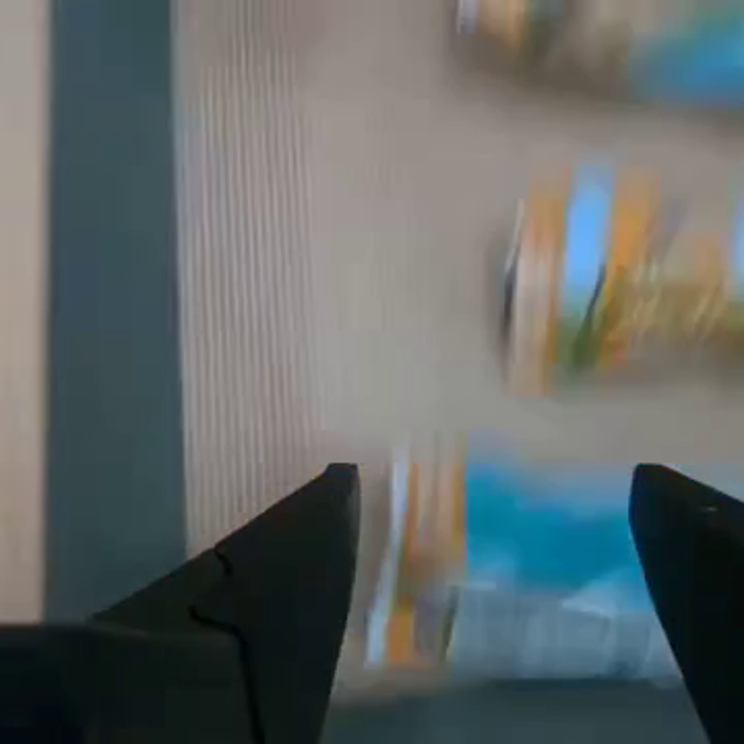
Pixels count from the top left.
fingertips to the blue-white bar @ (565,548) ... 0.03 m
